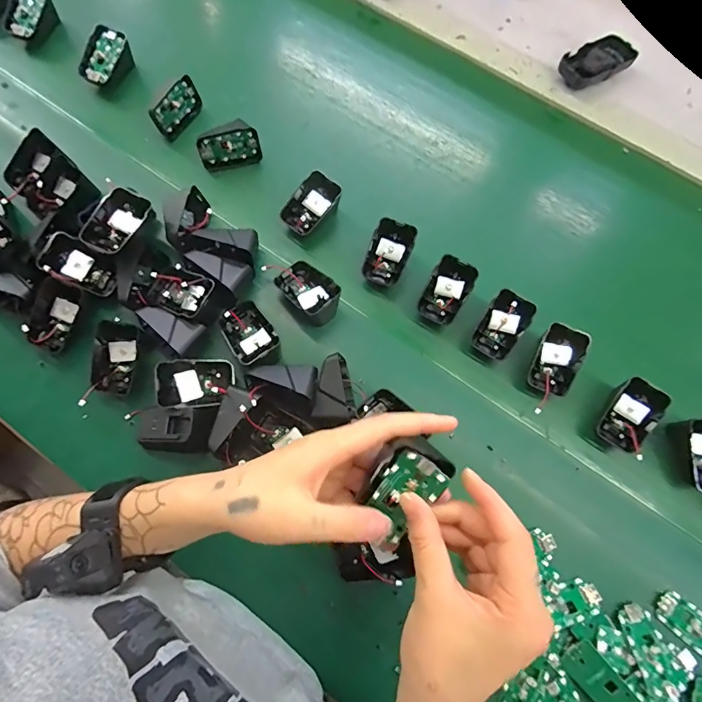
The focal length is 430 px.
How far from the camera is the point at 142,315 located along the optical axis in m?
0.413

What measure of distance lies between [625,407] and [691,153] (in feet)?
1.260

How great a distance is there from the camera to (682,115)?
22.86 inches

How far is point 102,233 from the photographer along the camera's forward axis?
43.0cm

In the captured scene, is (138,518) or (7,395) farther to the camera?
(7,395)

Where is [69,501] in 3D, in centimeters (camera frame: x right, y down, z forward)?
(-20.8, 11.1, 31.5)

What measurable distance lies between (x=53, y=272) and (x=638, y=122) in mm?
735

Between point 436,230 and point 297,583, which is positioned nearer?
point 297,583

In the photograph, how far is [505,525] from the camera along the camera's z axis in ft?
0.761

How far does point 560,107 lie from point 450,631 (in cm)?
62.4

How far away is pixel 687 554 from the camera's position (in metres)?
0.385

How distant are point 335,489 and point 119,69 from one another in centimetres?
59.0

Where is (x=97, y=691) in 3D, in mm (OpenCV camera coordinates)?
(-117, 157, 197)

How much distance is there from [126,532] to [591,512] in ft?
1.310

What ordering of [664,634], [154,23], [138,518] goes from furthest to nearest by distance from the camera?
1. [154,23]
2. [664,634]
3. [138,518]

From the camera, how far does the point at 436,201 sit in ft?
1.720

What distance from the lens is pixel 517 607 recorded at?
212mm

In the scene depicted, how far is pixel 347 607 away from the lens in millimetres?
366

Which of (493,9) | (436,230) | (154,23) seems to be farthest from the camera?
(154,23)

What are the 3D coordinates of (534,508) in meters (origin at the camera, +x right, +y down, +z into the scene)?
(0.172, 0.147, 0.399)

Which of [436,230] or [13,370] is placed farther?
[436,230]

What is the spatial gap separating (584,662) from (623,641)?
0.039 meters

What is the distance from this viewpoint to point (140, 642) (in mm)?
234
